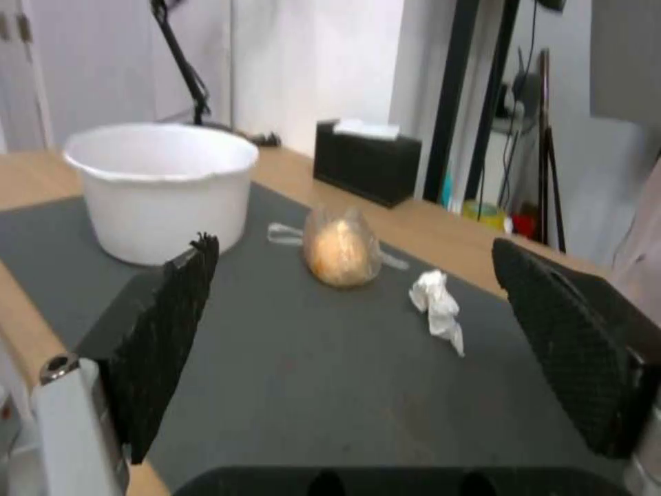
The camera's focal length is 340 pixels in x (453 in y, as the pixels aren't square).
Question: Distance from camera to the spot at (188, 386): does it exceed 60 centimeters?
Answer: No.

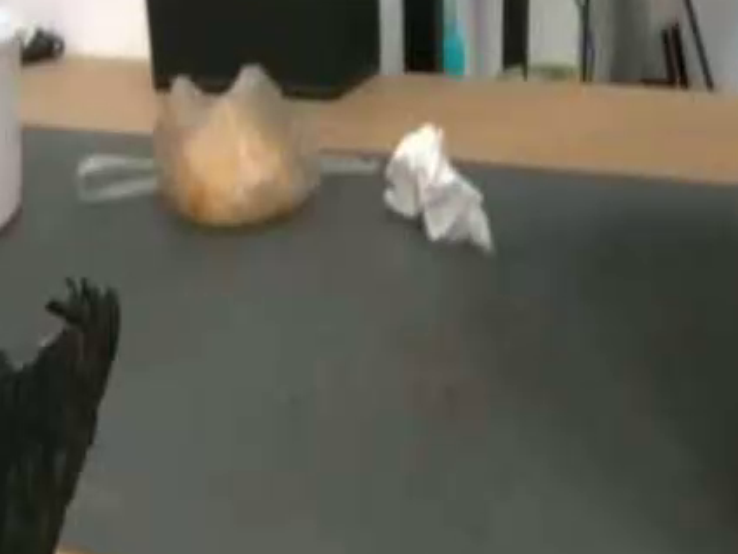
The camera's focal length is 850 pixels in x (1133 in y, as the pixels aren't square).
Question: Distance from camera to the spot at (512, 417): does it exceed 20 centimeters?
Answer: Yes.

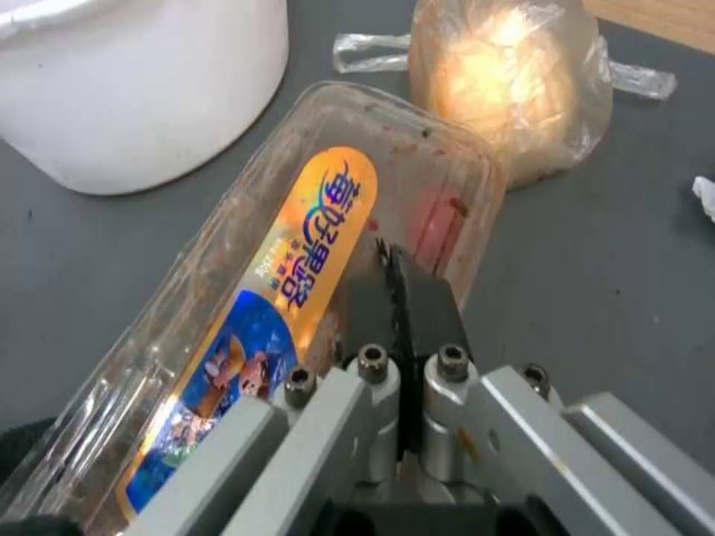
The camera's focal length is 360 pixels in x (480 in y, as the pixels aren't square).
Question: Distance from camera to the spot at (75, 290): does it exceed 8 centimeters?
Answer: Yes.

